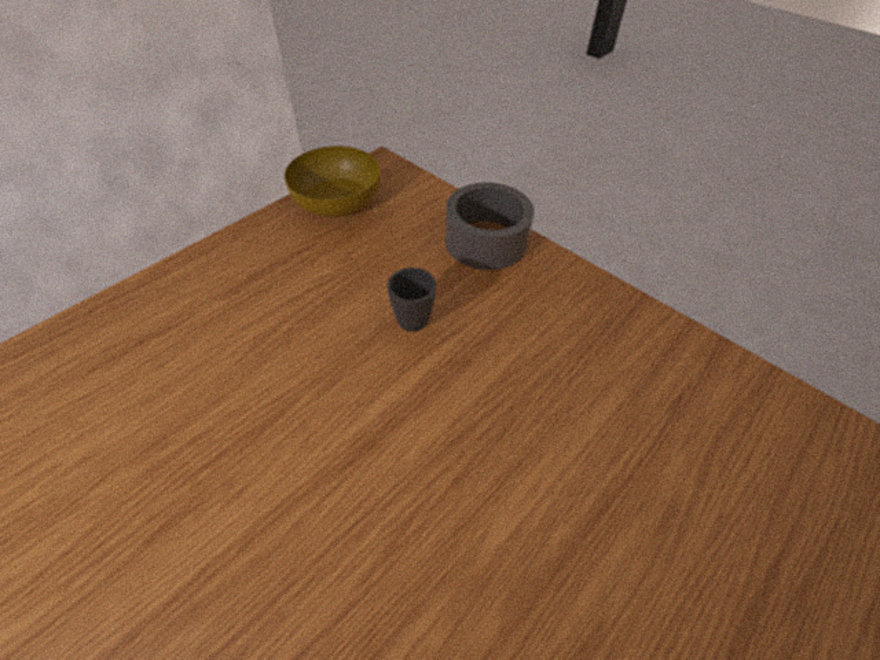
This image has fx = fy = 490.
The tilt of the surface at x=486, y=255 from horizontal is 90 degrees.
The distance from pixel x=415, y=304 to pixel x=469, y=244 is 11.7 centimeters.
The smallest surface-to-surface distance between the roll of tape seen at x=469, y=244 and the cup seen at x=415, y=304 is 7.6 centimeters.
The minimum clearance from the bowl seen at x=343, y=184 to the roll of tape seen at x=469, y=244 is 9.3 centimeters.
